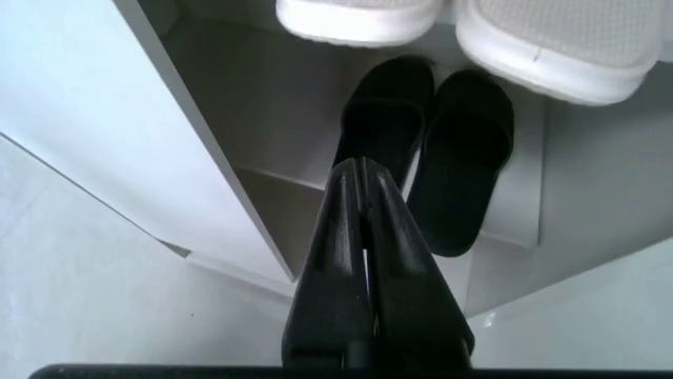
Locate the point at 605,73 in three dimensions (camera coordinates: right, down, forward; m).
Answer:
(0.111, -0.047, 0.139)

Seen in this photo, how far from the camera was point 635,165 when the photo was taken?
0.789 ft

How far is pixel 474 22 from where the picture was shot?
15.1 cm

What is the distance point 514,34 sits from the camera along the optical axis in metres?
0.144

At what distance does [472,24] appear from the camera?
152 millimetres

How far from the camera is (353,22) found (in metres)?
0.157

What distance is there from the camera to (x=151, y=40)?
0.184 meters

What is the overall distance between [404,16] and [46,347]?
0.990m

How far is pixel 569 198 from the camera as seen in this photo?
0.326 metres

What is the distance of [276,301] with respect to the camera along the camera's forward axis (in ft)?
2.431

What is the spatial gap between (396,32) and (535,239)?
0.312 meters

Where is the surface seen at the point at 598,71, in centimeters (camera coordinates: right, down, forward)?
(10.9, -4.8, 14.0)

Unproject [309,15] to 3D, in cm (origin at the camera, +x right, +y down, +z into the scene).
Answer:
(-1.1, -8.0, 16.0)

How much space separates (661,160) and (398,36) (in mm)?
193

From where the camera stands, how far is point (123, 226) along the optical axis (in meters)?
0.880

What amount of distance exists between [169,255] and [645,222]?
0.861 m
